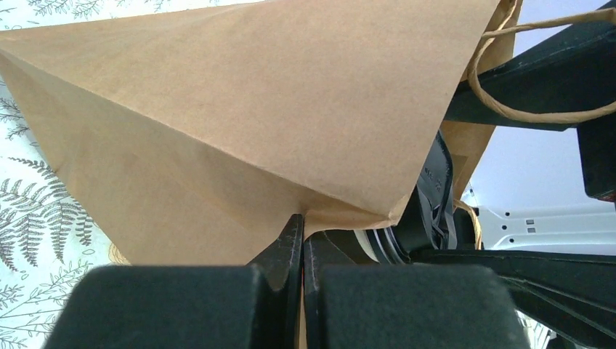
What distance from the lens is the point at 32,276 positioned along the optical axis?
0.869ft

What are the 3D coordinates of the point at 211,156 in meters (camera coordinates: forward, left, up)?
(0.134, 0.042, 0.009)

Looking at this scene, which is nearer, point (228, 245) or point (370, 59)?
point (370, 59)

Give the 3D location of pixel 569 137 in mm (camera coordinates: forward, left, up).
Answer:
(609, -512, 79)

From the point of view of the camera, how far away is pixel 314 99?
12.6 centimetres

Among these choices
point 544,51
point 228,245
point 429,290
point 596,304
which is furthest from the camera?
point 228,245

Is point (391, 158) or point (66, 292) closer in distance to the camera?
point (391, 158)

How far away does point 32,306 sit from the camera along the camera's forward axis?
262 millimetres

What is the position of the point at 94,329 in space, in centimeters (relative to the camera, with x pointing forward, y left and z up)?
(2.9, 2.0, -1.4)

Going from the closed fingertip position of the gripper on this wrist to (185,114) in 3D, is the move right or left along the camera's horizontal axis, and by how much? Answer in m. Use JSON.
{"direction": "left", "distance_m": 0.053}

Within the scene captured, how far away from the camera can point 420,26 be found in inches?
5.26

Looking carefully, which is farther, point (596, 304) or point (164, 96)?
point (164, 96)

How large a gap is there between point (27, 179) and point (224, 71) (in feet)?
0.832

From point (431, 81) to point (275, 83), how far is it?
0.063 meters

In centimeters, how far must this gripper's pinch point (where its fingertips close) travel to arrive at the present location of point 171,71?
9.6

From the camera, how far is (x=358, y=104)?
0.121 metres

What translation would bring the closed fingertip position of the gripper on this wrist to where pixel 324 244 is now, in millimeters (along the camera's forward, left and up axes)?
(-47, -7, -3)

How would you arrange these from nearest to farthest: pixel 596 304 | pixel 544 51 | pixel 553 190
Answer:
1. pixel 596 304
2. pixel 544 51
3. pixel 553 190

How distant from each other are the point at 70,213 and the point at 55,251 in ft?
0.116

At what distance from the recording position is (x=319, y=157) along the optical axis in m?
0.116

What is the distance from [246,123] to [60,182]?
0.261 m

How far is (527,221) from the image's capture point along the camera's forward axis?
0.405 meters

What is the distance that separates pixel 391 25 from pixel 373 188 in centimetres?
7.8

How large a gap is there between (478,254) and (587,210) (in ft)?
1.224

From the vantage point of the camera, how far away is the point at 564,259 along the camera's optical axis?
99 millimetres

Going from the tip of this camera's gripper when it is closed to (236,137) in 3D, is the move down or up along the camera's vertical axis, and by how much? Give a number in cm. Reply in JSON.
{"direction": "up", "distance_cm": 3.5}

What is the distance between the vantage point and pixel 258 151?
12.3cm
